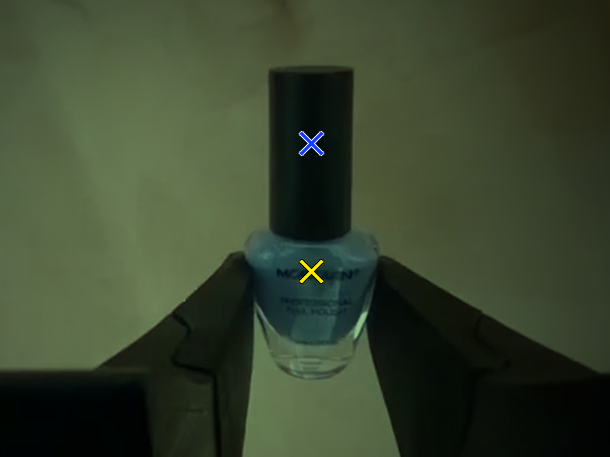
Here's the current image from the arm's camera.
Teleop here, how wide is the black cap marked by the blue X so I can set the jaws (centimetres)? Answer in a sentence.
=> To fit around the black cap marked by the blue X, the fingers should spread 1.6 cm.
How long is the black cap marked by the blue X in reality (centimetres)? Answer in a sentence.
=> From one end to the other, the black cap marked by the blue X is roughly 3.2 cm.
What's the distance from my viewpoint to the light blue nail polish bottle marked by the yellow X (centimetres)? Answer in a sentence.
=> Looking through the camera, the light blue nail polish bottle marked by the yellow X is about 9.1 cm away.
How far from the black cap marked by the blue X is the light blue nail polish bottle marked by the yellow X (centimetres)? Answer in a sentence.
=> The estimated distance from the black cap marked by the blue X to the light blue nail polish bottle marked by the yellow X is 2.4 cm.
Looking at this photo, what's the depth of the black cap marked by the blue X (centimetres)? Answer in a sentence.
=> The estimated depth of the black cap marked by the blue X from the camera is 8.8 cm.
